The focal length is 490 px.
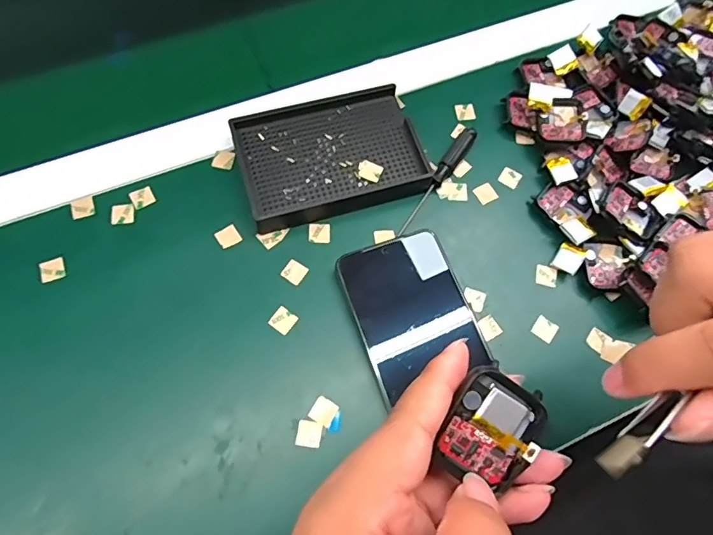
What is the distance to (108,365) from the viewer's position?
32.5cm

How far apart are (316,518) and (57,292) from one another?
27.3 cm

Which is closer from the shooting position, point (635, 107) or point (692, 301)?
point (692, 301)

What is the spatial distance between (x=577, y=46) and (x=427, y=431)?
1.278ft

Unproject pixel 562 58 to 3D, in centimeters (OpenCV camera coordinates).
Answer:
(17.8, -18.0, 42.0)

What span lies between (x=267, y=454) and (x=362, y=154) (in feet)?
0.74

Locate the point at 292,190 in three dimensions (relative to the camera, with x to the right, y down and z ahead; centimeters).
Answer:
(-4.8, -5.7, 36.2)

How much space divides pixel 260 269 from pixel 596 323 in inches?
9.75

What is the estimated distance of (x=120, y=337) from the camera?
0.33 meters

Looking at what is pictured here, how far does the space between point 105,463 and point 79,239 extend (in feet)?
0.52

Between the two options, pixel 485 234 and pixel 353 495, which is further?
pixel 485 234

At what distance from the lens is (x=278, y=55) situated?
1.570ft

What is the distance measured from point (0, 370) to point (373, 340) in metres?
0.25

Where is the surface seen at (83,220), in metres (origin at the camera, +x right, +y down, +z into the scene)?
(-0.201, -0.035, 0.358)

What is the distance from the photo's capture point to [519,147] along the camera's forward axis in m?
0.41

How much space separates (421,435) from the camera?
0.563 feet

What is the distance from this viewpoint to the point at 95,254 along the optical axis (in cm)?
35.0

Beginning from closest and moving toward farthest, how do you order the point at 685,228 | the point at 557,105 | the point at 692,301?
the point at 692,301
the point at 685,228
the point at 557,105

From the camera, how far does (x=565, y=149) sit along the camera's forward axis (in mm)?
395

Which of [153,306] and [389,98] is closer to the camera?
[153,306]

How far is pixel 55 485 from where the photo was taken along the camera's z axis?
0.964 feet

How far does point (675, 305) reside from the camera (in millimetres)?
184

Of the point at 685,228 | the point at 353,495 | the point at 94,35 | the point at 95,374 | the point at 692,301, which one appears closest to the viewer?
the point at 353,495
